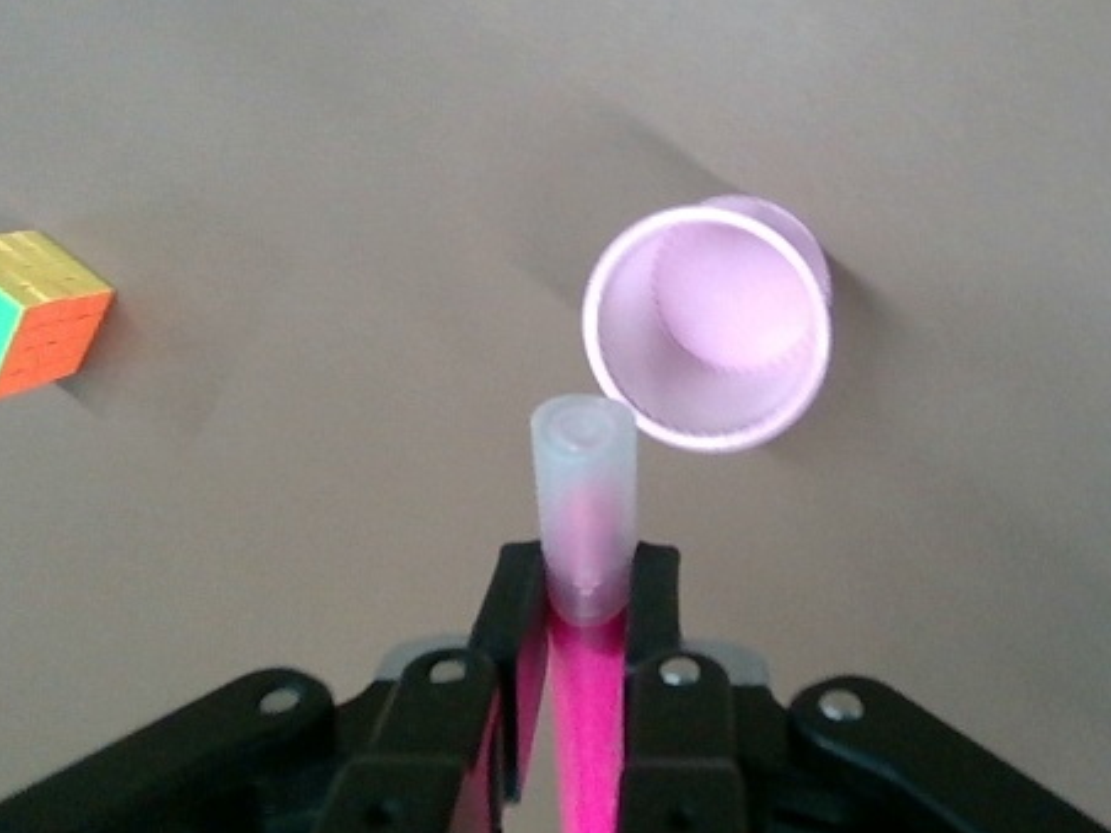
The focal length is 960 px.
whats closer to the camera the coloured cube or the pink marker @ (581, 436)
the pink marker
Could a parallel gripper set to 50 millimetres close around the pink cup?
no
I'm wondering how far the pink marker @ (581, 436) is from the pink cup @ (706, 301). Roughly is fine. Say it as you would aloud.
two hundred ninety-eight millimetres
